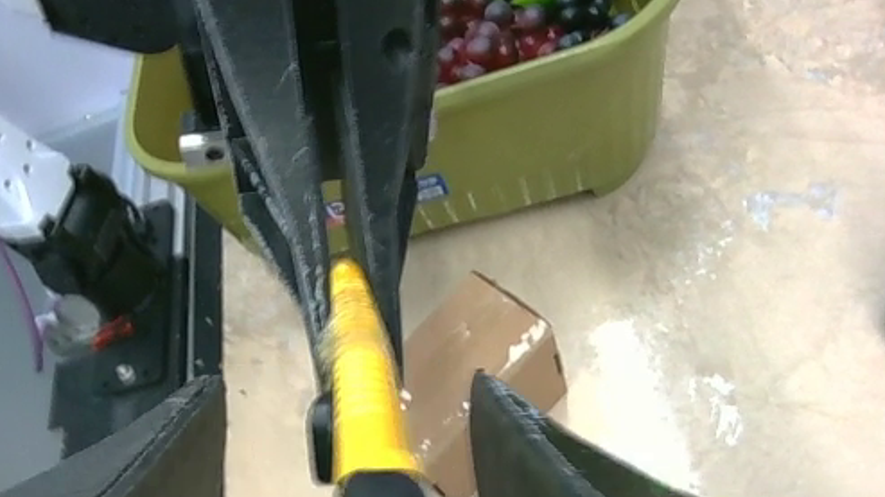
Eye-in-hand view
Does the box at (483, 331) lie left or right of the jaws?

right

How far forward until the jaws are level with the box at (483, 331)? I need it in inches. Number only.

6.4

